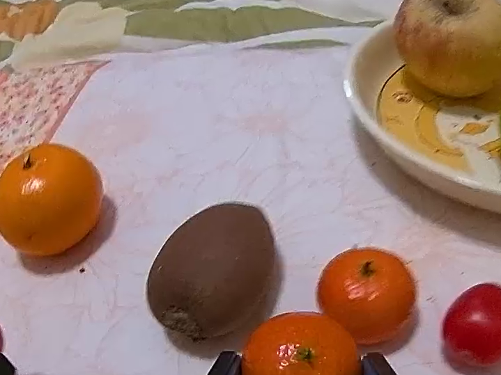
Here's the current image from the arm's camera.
If you stood in front of the camera, facing it, which way, left or right, would you turn your head to look straight at the bowl at (442, 141)?
Left.

If someone said the tangerine at (299, 358) is to the right of the red fruit at (481, 320) in this photo, would they be right?
No.

Would lifting the bowl at (442, 141) straight up in the picture leave it on the left side of the image?
No.

If this photo were flipped horizontally, which side of the red fruit at (481, 320) would the kiwi at (214, 270) appear on, left or right?
Right.

